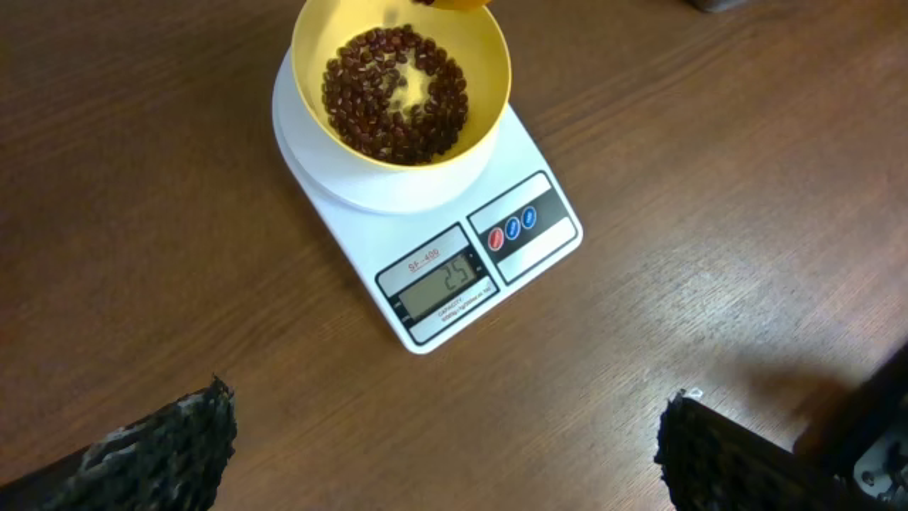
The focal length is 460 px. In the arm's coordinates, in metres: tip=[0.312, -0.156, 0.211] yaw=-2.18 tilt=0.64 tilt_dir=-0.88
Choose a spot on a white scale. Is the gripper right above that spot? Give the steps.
White scale: pixel (451, 233)
Where the gripper would land: (390, 355)
Gap right in the picture ≈ 0.037 m
Gap up in the picture ≈ 0.082 m
Picture right, in the arm's axes = (cos(yaw), sin(yaw)) = (cos(-2.18), sin(-2.18)) = (-0.572, -0.820)
Picture up, in the arm's axes = (-sin(yaw), cos(yaw)) = (0.820, -0.572)
Move = gap right × picture right + gap up × picture up = 0.037 × (-0.572, -0.820) + 0.082 × (0.820, -0.572) = (0.046, -0.077) m
New position = tip + move = (0.312, -0.156) + (0.046, -0.077) = (0.358, -0.233) m
Distance to move = √(0.046² + (-0.077)²) = 0.090 m
Lined up (within 0.02 m)? 0.090 ≥ 0.02, so no
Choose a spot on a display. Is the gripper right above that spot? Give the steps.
Display: pixel (451, 276)
Where the gripper would land: (390, 355)
Gap right in the picture ≈ 0.038 m
Gap up in the picture ≈ 0.054 m
Picture right, in the arm's axes = (cos(yaw), sin(yaw)) = (cos(-2.18), sin(-2.18)) = (-0.572, -0.820)
Picture up, in the arm's axes = (-sin(yaw), cos(yaw)) = (0.820, -0.572)
Move = gap right × picture right + gap up × picture up = 0.038 × (-0.572, -0.820) + 0.054 × (0.820, -0.572) = (0.023, -0.062) m
New position = tip + move = (0.312, -0.156) + (0.023, -0.062) = (0.335, -0.218) m
Distance to move = √(0.023² + (-0.062)²) = 0.066 m
Lined up (within 0.02 m)? 0.066 ≥ 0.02, so no
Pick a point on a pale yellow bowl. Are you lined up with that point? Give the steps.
Pale yellow bowl: pixel (464, 30)
Where the gripper would land: (390, 355)
Gap right in the picture ≈ 0.035 m
Gap up in the picture ≈ 0.199 m
Picture right, in the arm's axes = (cos(yaw), sin(yaw)) = (cos(-2.18), sin(-2.18)) = (-0.572, -0.820)
Picture up, in the arm's axes = (-sin(yaw), cos(yaw)) = (0.820, -0.572)
Move = gap right × picture right + gap up × picture up = 0.035 × (-0.572, -0.820) + 0.199 × (0.820, -0.572) = (0.143, -0.143) m
New position = tip + move = (0.312, -0.156) + (0.143, -0.143) = (0.455, -0.299) m
Distance to move = √(0.143² + (-0.143)²) = 0.202 m
Lined up (within 0.02 m)? 0.202 ≥ 0.02, so no
